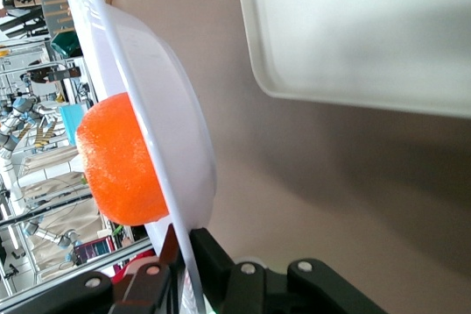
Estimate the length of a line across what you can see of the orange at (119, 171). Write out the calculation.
Real span ≈ 6.7 cm
Edges: (95, 104), (138, 224)
Span in the image = √((138 - 95)² + (224 - 104)²) = 127 px
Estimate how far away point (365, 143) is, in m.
0.278
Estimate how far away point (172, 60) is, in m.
0.159
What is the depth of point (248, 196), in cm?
50.3
